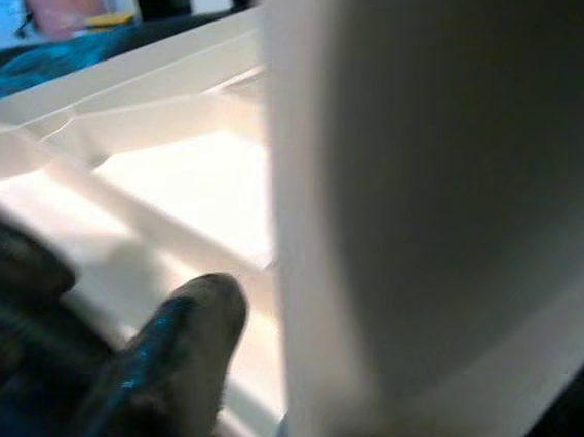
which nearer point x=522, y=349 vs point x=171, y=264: point x=522, y=349
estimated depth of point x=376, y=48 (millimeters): 44
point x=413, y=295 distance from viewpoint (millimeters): 52
